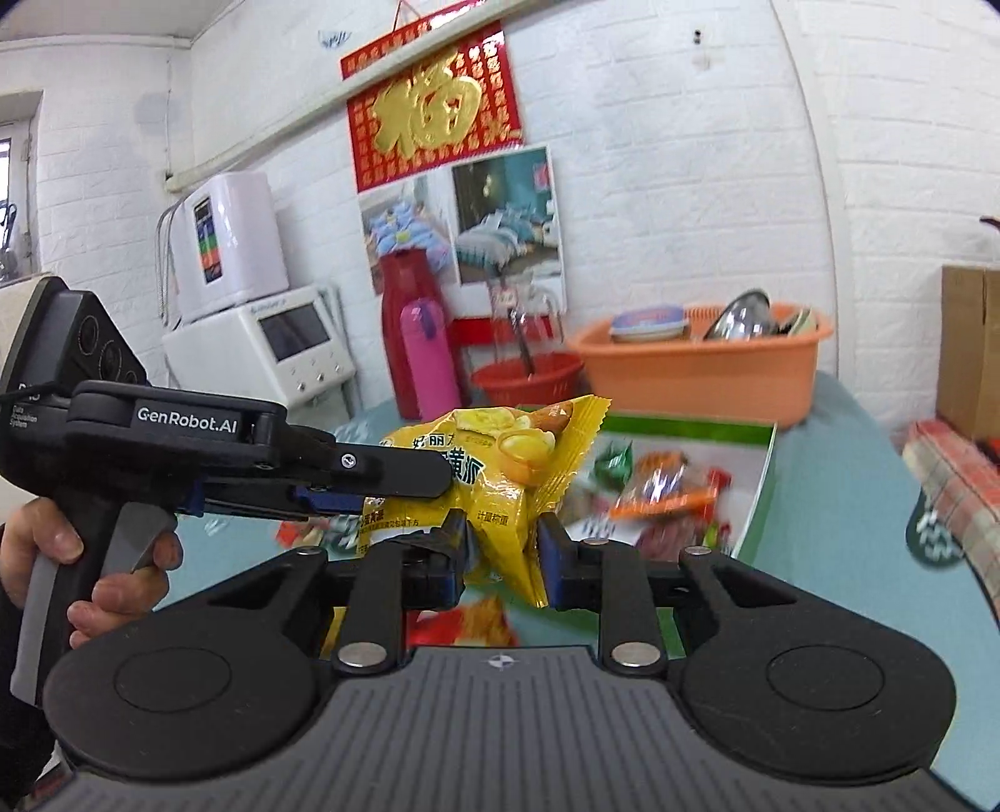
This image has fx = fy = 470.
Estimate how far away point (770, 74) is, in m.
0.490
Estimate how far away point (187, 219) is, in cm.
77.4
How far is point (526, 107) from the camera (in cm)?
66.5
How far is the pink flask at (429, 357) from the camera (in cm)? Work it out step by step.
Actual span ≈ 6.4 cm
Edge pixels: (408, 362), (451, 354)
Apparent span = sqrt((451 - 408)^2 + (362 - 354)^2) = 44 px
Distance from the camera = focal length * actual span / apparent span = 470 * 6.4 / 44 = 68.4 cm
